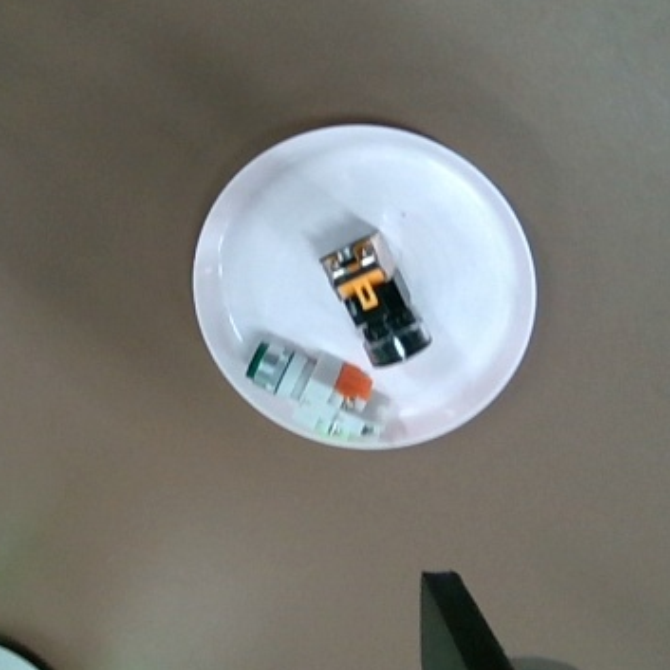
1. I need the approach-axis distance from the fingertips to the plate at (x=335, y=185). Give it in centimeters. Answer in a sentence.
Ignoring sideways offset, the plate at (x=335, y=185) is ahead of the fingertips along the tool axis by 23.5 centimeters.
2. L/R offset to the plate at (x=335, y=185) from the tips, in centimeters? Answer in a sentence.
The lateral shift required before the jaws line up with the plate at (x=335, y=185) is 5.6 centimeters right.
